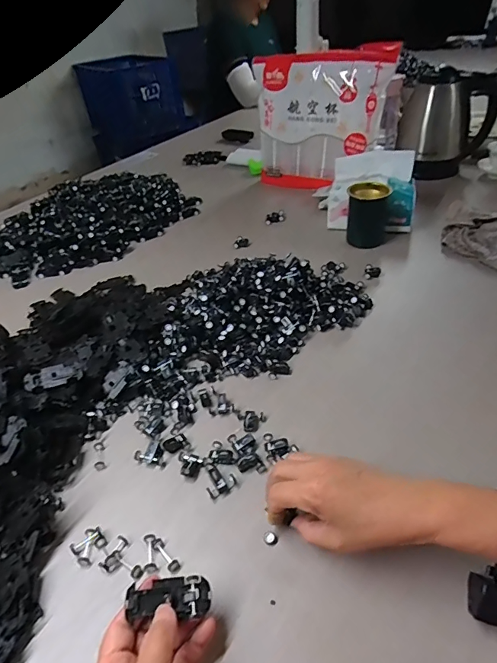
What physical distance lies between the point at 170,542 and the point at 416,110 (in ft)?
3.574

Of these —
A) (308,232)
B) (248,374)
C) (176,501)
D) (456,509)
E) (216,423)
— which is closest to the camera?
(456,509)

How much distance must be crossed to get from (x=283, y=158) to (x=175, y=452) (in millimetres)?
816

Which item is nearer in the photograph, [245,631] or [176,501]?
[245,631]

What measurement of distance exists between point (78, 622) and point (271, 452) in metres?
0.229

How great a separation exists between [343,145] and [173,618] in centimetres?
93.0

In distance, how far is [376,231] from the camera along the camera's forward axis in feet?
2.599

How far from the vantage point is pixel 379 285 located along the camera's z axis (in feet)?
2.297

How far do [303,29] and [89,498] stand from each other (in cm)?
100.8

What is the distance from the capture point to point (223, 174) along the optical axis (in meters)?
1.196

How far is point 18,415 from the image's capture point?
1.499 ft

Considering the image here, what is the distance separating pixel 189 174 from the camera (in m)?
1.240

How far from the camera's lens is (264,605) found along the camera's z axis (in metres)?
0.356

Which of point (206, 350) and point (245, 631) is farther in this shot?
point (206, 350)

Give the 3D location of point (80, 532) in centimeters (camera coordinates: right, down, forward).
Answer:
(-16.4, 19.6, 41.6)

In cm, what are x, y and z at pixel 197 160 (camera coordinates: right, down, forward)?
(-15.3, -51.0, 126.8)

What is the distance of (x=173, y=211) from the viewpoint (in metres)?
0.954

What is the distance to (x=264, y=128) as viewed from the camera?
1020 mm

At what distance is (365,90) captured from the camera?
88.8 cm

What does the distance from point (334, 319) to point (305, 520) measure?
1.045 feet

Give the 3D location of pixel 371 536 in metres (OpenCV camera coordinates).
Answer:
(0.096, 0.160, 0.333)

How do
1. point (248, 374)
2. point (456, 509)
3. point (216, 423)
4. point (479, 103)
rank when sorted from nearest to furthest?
1. point (456, 509)
2. point (216, 423)
3. point (248, 374)
4. point (479, 103)

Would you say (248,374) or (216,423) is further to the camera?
(248,374)
